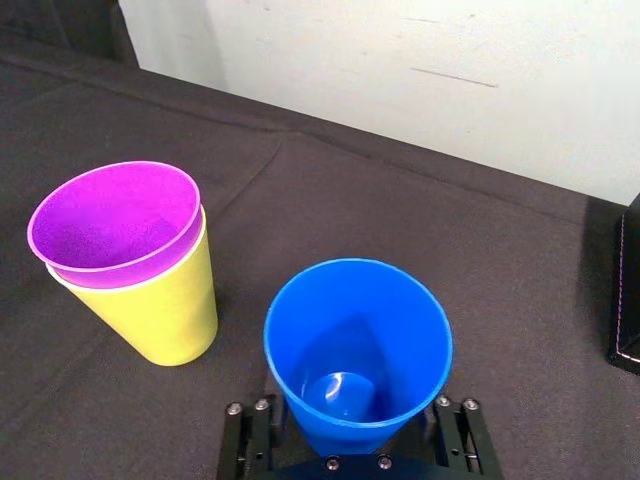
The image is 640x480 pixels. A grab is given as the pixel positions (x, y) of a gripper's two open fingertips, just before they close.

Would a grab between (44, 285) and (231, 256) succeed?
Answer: Yes

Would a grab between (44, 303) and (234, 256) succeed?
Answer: Yes

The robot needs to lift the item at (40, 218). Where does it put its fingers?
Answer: [[37, 302], [229, 220]]

